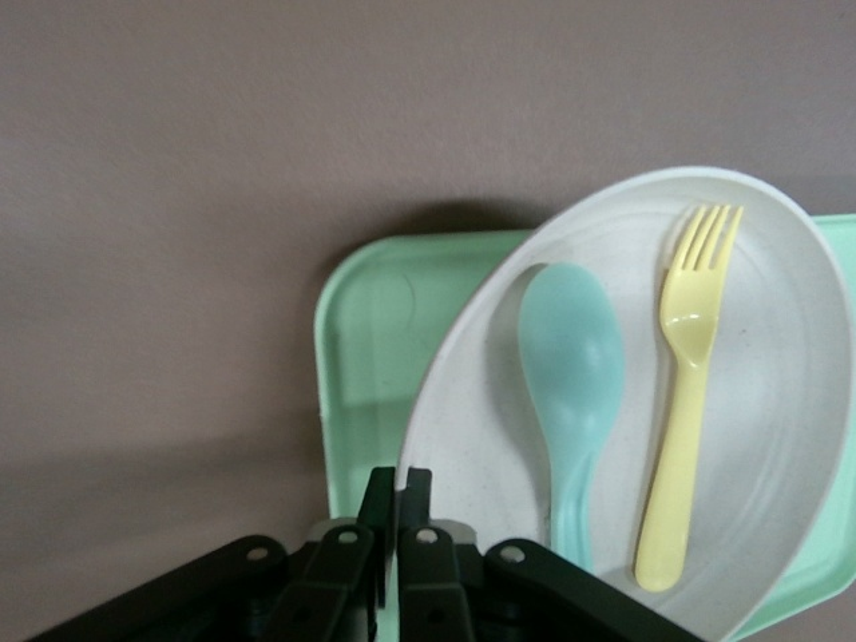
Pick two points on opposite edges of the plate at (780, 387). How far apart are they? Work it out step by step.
Physical size ≈ 13.2 cm
Opposite edges: (590, 524), (732, 172)
Size in the image = √((732 − 590)² + (524 − 172)²) = 380 px
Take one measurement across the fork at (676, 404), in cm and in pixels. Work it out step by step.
Physical size ≈ 14.8 cm
Opposite edges: (646, 588), (709, 207)
Size in the image = √((709 − 646)² + (588 − 207)²) = 386 px
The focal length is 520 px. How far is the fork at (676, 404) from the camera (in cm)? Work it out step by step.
Distance from the camera = focal length × physical size ÷ size in the image = 520 × 14.8 ÷ 386 = 19.9 cm
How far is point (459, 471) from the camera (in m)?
0.164
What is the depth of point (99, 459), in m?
0.169
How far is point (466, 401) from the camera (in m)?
0.162
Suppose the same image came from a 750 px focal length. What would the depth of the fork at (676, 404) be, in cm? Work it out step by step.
Distance from the camera = focal length × physical size ÷ size in the image = 750 × 14.8 ÷ 386 = 28.8 cm
